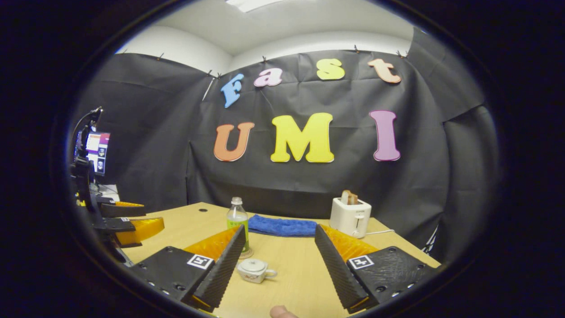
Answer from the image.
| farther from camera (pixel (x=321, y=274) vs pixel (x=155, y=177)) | pixel (x=155, y=177) |
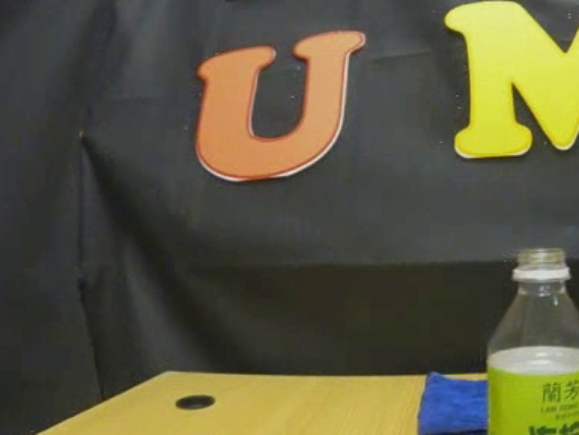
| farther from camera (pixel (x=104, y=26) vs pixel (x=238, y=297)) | pixel (x=104, y=26) |
